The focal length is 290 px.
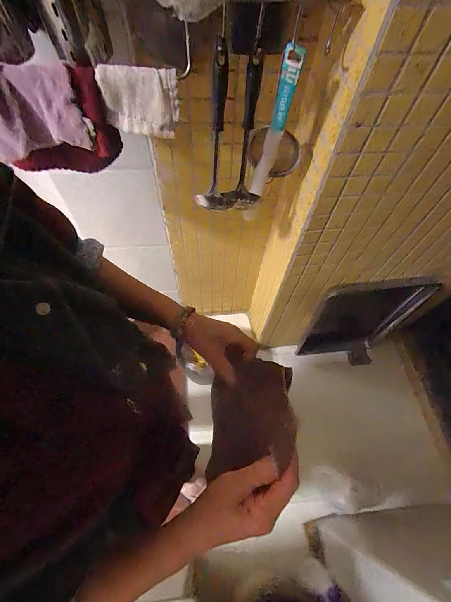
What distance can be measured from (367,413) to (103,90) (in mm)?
1481

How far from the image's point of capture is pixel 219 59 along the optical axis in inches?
17.11

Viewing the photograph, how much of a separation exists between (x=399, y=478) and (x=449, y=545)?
0.743ft

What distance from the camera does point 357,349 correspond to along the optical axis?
1.39m

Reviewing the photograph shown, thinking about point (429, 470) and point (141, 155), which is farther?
point (429, 470)

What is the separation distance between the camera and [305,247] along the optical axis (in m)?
0.78

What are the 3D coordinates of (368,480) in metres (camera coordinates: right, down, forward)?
(0.578, 0.724, 1.170)

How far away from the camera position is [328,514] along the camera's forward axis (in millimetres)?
1108

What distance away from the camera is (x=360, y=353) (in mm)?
1397

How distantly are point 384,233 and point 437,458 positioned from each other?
3.086ft

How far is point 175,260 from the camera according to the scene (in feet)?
3.46

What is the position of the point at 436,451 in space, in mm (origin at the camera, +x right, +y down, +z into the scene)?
(816, 581, 1120)

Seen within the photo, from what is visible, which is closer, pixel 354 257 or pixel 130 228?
pixel 354 257

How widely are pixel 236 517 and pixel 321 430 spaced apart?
1274 mm

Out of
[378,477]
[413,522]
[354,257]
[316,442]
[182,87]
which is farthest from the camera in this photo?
[316,442]

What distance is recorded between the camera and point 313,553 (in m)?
1.01

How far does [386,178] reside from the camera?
592 millimetres

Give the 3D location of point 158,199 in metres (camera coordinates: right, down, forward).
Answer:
(-0.192, -0.293, 0.832)

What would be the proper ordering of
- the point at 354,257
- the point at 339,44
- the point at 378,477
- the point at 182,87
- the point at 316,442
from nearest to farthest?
the point at 339,44 < the point at 182,87 < the point at 354,257 < the point at 378,477 < the point at 316,442

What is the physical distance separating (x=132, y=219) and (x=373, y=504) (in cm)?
135.3

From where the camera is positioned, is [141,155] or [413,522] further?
[413,522]

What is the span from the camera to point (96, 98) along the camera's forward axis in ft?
1.48

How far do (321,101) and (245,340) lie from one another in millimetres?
490
